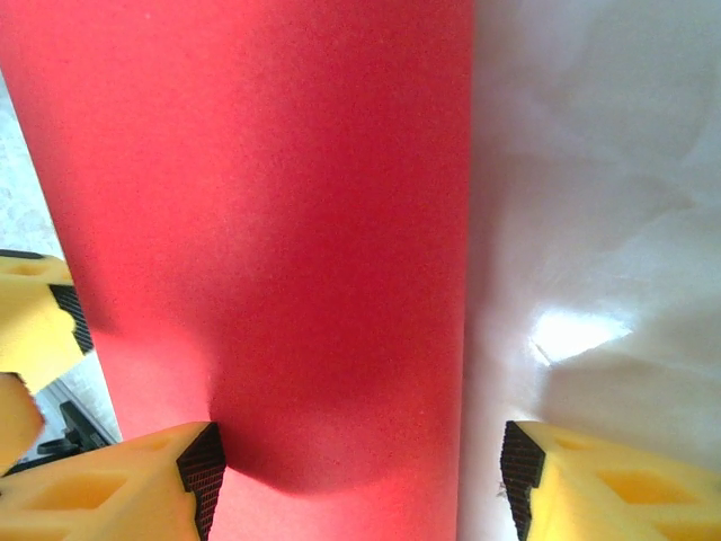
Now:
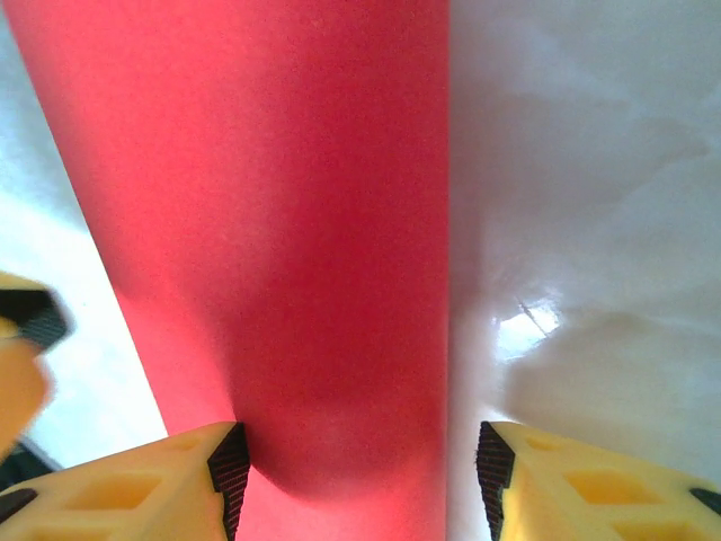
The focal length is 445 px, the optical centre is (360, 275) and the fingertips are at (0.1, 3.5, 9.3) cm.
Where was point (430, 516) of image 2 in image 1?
[441, 519]
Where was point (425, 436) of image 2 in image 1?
[434, 438]
